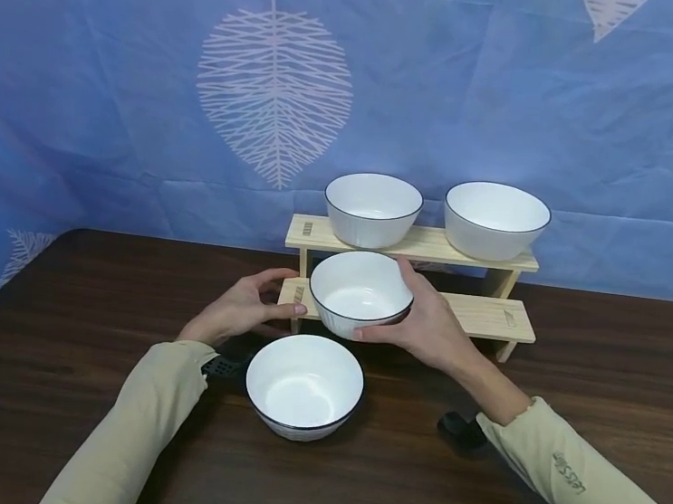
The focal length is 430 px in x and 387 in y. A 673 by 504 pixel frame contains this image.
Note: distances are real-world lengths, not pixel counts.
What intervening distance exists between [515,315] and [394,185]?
22.3 cm

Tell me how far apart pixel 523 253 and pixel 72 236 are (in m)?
0.645

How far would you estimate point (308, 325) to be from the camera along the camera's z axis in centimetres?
55.7

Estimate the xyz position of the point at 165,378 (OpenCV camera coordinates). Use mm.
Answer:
(-151, 124, 376)

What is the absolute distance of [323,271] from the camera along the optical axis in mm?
470

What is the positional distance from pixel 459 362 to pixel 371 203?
21.1 cm

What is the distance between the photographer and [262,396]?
1.437 ft

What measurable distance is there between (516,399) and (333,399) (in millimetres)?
182

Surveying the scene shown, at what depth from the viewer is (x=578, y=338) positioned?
625mm

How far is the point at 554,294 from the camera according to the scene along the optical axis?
713mm

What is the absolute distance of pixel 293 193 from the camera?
0.567 meters

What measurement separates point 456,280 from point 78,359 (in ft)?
1.645

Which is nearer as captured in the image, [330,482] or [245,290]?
[330,482]

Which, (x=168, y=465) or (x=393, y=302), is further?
(x=393, y=302)

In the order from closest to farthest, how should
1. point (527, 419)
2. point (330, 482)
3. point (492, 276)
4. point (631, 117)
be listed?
point (527, 419)
point (330, 482)
point (631, 117)
point (492, 276)

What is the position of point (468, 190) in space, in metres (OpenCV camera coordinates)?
(0.156, -0.080, 0.516)

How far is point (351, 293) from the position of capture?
1.595 feet

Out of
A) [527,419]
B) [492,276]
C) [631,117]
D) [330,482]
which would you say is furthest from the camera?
[492,276]

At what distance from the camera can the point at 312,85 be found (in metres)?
0.456

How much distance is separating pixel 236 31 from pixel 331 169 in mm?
196

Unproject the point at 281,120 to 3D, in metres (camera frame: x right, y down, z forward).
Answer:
(-0.062, -0.165, 0.486)

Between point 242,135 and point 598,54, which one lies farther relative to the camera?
point 242,135

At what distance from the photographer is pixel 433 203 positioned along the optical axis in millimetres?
558
